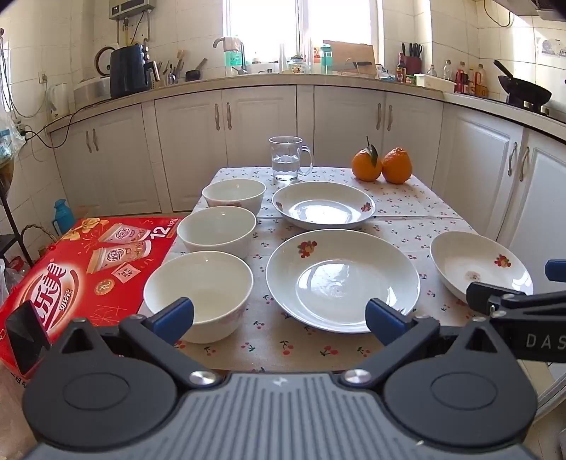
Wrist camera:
Operator: Depth-wise, how much farther is the spot at (220, 70) than the spot at (147, 249)?
Options: 40.9 inches | 84.7 inches | 19.7 inches | 9.5 inches
Robot: 40.9 inches
Operator: Now find how far the spot at (147, 249) is from the spot at (212, 36).
Options: 142.1 inches | 29.8 inches | 65.1 inches
Robot: 65.1 inches
Operator: Can you see whether the spot at (212, 36) or the spot at (115, 239) is farther from the camera?
Options: the spot at (212, 36) | the spot at (115, 239)
Robot: the spot at (212, 36)
